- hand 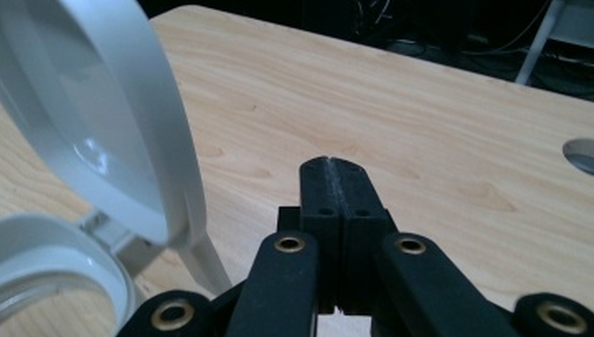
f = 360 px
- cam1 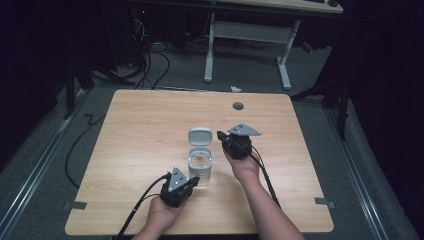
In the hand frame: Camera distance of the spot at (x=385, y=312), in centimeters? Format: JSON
{"result_cm": 7.2}
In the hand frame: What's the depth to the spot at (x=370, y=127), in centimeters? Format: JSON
{"result_cm": 30.8}
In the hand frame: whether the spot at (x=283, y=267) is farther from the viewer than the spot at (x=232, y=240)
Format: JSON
{"result": false}
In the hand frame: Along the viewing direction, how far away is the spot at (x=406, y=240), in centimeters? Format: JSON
{"result_cm": 7.3}
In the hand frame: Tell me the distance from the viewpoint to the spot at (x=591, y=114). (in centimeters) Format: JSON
{"result_cm": 31.2}
